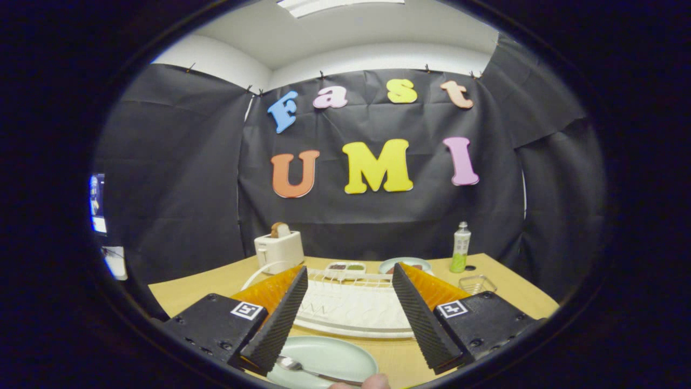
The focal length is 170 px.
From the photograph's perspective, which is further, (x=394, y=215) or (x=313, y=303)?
(x=394, y=215)

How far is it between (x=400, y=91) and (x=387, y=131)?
37.8 centimetres

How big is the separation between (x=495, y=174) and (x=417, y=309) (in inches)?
41.02

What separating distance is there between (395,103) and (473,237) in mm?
977

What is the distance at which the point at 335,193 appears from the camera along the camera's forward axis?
2.945 feet

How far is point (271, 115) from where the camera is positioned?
40.30 inches

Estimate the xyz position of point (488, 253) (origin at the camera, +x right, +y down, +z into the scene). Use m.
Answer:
(0.777, 0.349, 0.697)

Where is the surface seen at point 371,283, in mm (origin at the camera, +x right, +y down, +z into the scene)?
(66, 302, 481)

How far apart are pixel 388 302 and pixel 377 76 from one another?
138.4cm

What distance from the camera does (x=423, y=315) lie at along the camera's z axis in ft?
0.208

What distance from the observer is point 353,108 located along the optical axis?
91.0cm

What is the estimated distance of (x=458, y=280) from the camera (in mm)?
427

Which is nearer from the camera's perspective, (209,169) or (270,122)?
(209,169)

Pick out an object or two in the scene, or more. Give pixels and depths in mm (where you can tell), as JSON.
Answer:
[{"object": "spoon", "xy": [308, 368]}, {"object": "bottle", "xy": [460, 247], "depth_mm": 490}, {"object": "toaster", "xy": [279, 250], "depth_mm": 556}, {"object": "white dish rack", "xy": [351, 310], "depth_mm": 331}, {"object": "plate", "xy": [334, 357]}, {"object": "wooden table", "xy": [502, 269]}]

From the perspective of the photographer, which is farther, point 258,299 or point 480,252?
point 480,252

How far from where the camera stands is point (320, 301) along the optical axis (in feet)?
1.235

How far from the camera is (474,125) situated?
0.739 metres

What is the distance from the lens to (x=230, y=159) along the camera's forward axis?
0.930m
